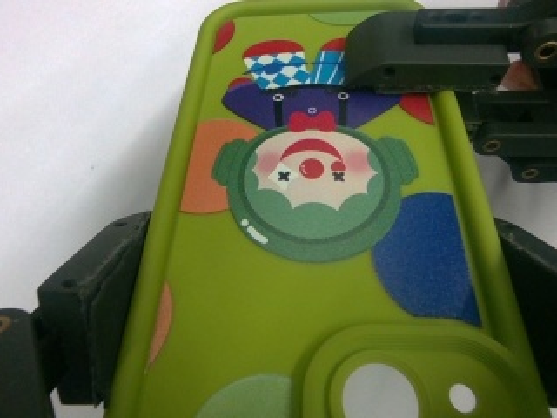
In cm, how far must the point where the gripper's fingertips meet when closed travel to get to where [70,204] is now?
12.0

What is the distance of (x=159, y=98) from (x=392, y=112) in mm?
147

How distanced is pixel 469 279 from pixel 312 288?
0.029 m

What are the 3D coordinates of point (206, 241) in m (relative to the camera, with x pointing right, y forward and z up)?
(-0.015, 0.077, -0.007)

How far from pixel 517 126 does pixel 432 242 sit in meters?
0.070

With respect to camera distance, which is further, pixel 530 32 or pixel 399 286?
pixel 530 32

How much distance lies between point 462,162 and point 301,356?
2.09 inches

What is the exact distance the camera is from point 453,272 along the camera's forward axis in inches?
2.83

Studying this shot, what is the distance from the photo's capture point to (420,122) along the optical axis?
90 mm

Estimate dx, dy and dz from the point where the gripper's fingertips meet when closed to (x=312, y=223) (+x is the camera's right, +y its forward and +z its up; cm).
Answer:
(-0.1, -3.6, 0.5)

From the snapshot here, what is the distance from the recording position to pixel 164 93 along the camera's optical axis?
203mm

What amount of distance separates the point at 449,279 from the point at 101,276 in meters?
0.063

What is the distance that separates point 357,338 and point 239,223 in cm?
3.2

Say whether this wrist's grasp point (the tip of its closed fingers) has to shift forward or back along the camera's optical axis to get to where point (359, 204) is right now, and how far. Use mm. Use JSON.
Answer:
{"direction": "back", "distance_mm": 34}

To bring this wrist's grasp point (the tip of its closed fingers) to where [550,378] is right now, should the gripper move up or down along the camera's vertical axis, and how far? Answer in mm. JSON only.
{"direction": "down", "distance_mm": 21}

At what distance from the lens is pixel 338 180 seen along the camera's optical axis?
8.2 centimetres

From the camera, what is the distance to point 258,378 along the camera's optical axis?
6.4 centimetres

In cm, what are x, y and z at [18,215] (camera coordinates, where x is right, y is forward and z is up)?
(-11.7, 16.7, -0.3)

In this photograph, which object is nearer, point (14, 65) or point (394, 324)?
point (394, 324)

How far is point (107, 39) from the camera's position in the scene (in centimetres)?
21.3

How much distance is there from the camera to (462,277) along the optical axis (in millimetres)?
71

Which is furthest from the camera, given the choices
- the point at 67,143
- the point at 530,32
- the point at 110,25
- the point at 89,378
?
the point at 110,25

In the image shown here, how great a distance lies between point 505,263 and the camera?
7.2 centimetres

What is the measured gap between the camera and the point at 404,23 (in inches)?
3.68

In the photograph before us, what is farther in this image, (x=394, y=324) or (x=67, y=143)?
(x=67, y=143)

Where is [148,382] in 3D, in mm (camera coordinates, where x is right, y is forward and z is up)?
(-23, 65, -30)

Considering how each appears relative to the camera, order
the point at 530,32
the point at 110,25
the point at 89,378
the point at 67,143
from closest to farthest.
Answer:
the point at 89,378, the point at 530,32, the point at 67,143, the point at 110,25
